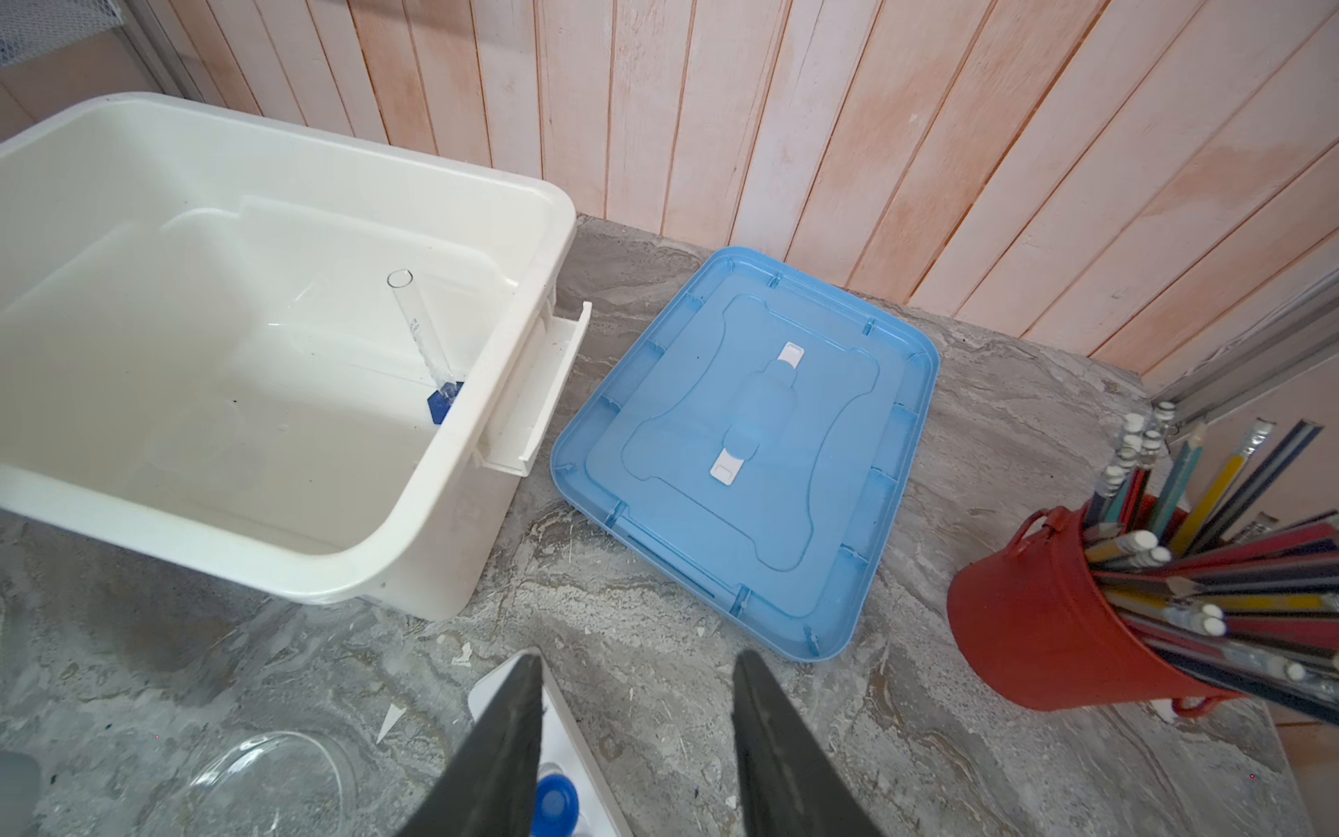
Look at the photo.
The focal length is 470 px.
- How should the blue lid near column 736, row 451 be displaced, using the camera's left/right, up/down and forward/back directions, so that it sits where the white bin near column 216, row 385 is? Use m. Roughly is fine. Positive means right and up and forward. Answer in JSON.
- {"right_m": -0.43, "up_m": 0.05, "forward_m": 0.00}
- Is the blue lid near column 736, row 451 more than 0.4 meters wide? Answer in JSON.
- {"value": false}
